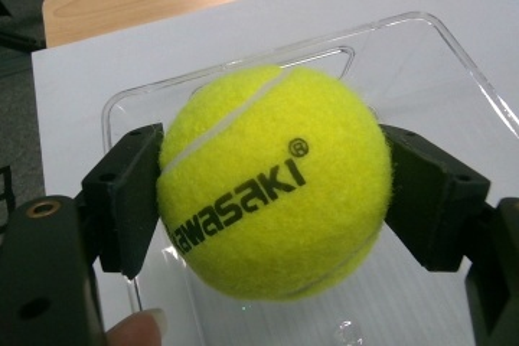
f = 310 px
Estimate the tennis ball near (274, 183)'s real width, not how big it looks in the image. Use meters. 0.07
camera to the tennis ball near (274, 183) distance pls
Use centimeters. 8
